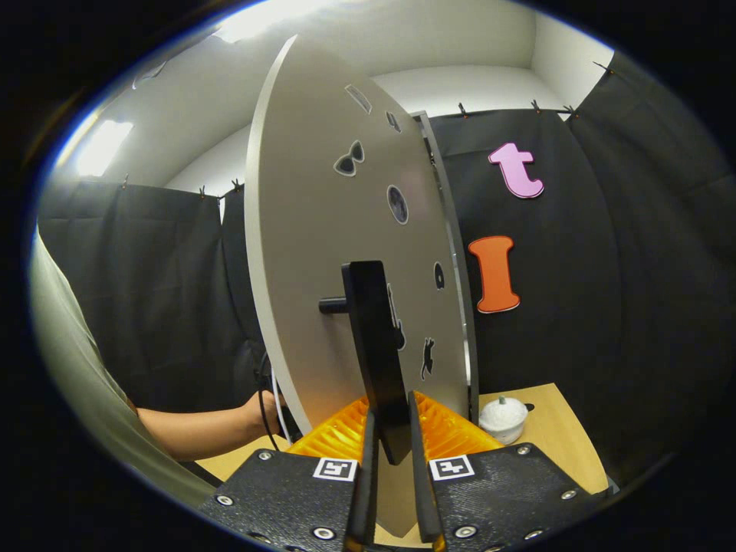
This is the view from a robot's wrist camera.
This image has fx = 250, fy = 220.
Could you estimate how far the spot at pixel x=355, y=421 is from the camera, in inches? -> 4.1 in
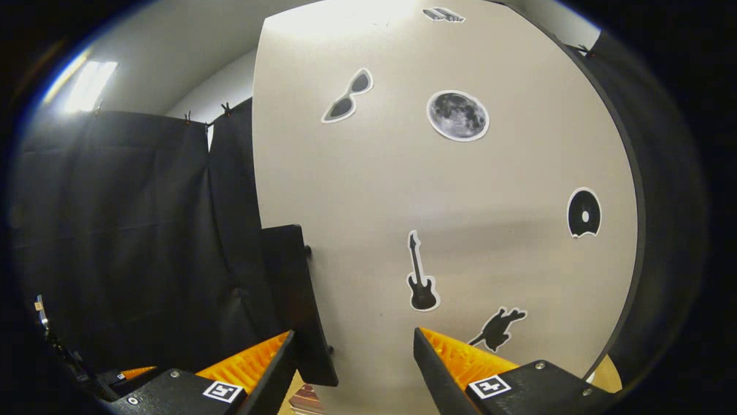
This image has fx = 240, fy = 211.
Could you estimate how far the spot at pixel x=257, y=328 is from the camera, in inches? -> 23.2 in
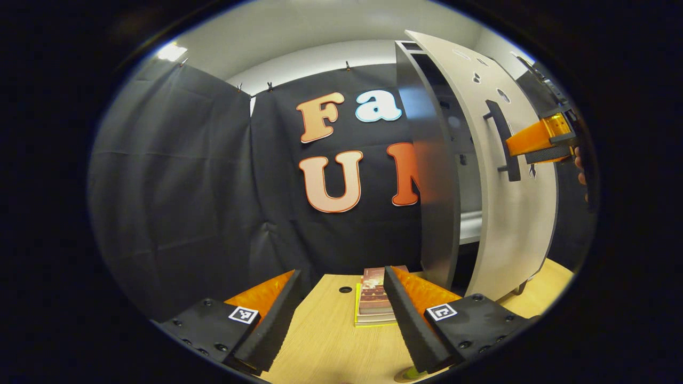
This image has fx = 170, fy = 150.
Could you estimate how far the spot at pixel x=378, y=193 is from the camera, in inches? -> 28.5 in
